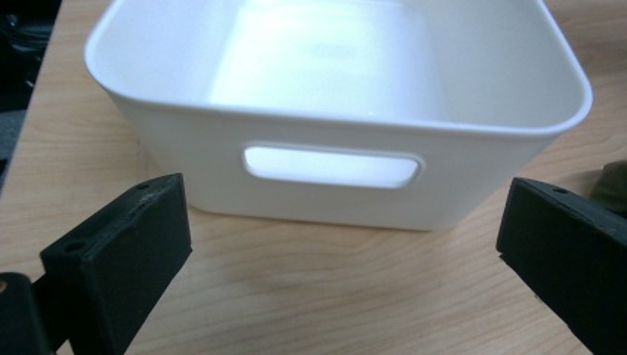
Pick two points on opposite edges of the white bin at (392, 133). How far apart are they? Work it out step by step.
Real size ~ 17.1 cm
Opposite edges: (124, 114), (586, 114)
Size in the image = 586 - 124 = 462 px
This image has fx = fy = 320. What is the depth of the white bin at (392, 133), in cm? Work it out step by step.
Depth = focal length * real size / size in the image = 320 * 17.1 / 462 = 11.8 cm
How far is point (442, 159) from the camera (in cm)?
12.5
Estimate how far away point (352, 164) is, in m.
0.217
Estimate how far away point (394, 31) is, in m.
0.311
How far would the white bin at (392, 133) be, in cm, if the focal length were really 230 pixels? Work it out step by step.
Depth = focal length * real size / size in the image = 230 * 17.1 / 462 = 8.5 cm
